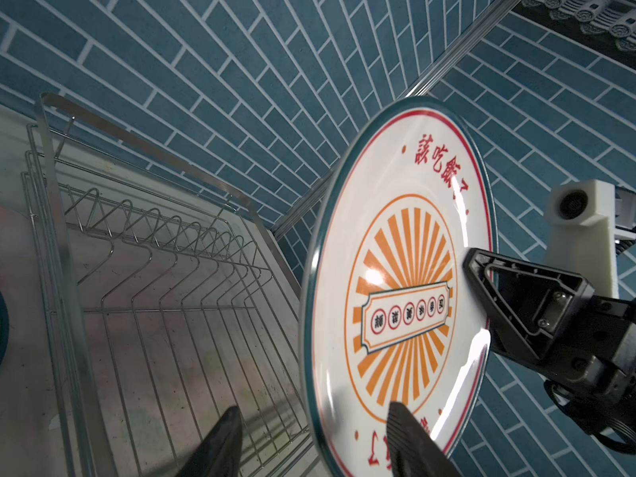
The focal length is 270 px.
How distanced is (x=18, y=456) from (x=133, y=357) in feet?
0.35

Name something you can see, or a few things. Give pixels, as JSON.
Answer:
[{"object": "rack", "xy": [51, 185]}]

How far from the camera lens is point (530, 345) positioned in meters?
0.18

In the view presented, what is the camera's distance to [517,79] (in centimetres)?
68.6

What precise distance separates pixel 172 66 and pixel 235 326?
1.367 ft

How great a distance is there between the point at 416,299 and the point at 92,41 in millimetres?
534

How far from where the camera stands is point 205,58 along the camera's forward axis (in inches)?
18.88

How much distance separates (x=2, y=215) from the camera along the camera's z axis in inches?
10.78

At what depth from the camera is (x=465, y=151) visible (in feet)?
0.53

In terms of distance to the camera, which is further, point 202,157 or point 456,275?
point 202,157

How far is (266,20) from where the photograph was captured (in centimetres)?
48.9

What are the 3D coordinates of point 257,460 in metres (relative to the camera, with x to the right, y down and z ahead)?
(-0.073, 0.251, 0.303)

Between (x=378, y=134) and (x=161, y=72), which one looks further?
(x=161, y=72)

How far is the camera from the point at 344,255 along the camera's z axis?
9.7cm

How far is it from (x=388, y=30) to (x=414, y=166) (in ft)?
2.09

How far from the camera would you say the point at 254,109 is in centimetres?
59.0

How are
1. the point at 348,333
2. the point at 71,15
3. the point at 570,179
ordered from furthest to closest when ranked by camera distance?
the point at 570,179
the point at 71,15
the point at 348,333

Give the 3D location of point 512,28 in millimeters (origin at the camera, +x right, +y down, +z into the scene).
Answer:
(487, -486, 719)
